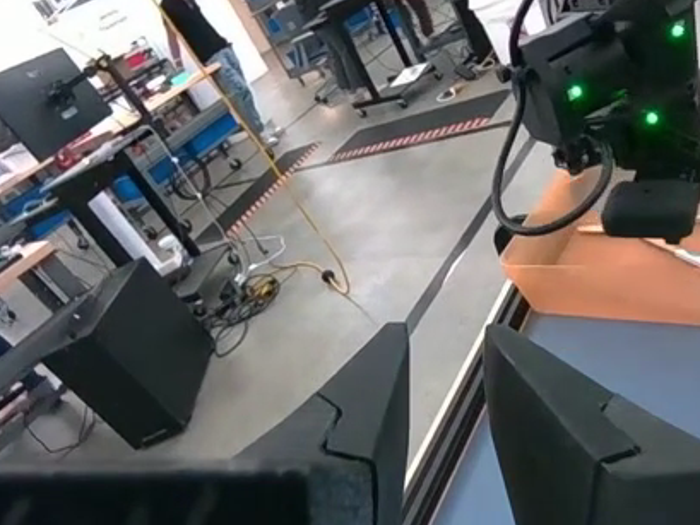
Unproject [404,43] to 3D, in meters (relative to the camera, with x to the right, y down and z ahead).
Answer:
(0.486, -1.926, 4.800)

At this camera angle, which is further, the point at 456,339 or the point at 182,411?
the point at 182,411

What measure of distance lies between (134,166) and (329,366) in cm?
186.9

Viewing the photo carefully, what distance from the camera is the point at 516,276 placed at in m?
0.517

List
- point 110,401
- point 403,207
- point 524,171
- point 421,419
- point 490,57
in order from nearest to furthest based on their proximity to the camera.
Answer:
point 421,419 → point 110,401 → point 524,171 → point 403,207 → point 490,57

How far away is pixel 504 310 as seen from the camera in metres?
0.537

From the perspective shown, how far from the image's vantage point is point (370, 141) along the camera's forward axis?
4.240 m

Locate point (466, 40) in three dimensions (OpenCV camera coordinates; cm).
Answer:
(98.3, -187.5, 455.5)

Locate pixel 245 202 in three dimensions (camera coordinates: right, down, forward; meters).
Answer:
(-0.774, -0.452, 4.239)

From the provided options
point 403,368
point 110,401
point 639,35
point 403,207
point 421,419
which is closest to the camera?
point 403,368

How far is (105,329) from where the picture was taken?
219.0 centimetres

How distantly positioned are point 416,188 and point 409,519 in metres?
2.800

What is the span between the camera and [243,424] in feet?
7.174

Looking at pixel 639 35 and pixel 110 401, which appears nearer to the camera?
pixel 639 35

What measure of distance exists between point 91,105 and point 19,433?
1.714m

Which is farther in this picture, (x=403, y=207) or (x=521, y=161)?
(x=403, y=207)

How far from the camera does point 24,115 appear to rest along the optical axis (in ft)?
8.829

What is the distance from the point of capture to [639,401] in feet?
1.296

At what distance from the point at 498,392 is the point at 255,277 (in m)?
3.090

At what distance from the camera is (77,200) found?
10.049 feet

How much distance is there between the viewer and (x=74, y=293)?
264.9 centimetres

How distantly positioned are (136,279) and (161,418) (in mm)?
605

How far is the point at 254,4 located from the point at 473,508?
5742 mm
